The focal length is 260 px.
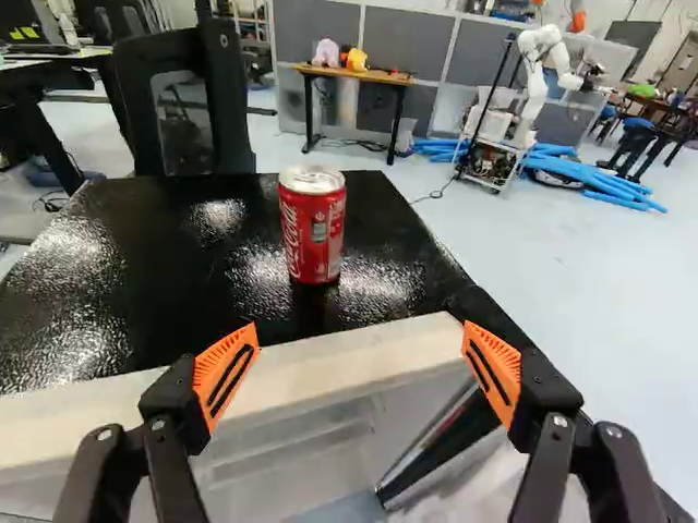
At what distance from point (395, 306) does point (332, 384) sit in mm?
99

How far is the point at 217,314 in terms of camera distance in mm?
237

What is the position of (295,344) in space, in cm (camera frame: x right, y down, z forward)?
(-5.3, 6.0, 21.7)

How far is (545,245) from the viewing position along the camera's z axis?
6.274 feet

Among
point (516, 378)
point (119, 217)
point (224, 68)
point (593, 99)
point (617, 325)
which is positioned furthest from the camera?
point (593, 99)

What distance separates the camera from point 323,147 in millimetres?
2866

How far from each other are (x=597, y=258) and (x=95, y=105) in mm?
5576

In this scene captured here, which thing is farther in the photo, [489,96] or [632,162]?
[632,162]

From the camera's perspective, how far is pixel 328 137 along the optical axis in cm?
309.1

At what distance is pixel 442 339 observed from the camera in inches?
9.30

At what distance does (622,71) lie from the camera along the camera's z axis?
104.82 inches

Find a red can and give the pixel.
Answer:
(313, 223)

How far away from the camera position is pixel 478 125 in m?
2.213

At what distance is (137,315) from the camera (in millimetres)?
228

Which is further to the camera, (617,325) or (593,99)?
(593,99)

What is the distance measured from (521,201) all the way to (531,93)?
859 millimetres

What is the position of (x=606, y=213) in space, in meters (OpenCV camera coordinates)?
(2.340, -0.574, 2.421)

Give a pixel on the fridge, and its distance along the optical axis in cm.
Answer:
(121, 267), 26.7 cm

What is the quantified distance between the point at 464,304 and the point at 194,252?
29.7 cm
